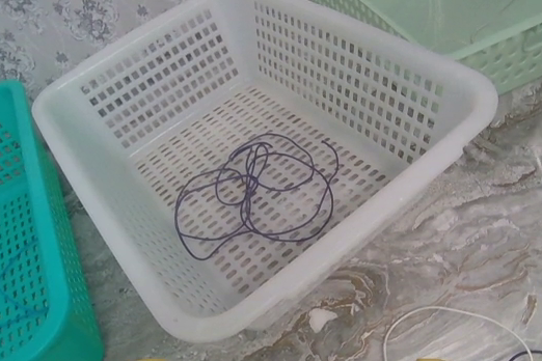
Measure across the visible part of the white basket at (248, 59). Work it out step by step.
Actual size ≈ 26.2 cm
Edge pixels: (107, 241), (398, 39)
Apparent size = √((398 - 107)² + (241 - 39)²) = 354 px
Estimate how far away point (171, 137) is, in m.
0.473
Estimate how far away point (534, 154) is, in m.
0.357
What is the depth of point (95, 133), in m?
0.429
